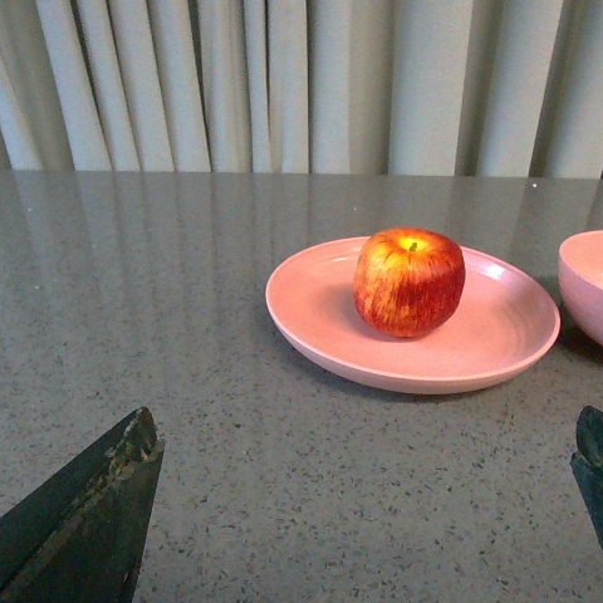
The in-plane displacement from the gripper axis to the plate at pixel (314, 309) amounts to 0.7 centimeters left and 11.0 centimeters down.
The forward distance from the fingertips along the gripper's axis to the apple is 18.5 centimeters.
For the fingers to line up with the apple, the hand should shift 4.9 centimeters right.
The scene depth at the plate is 35.7 centimeters.
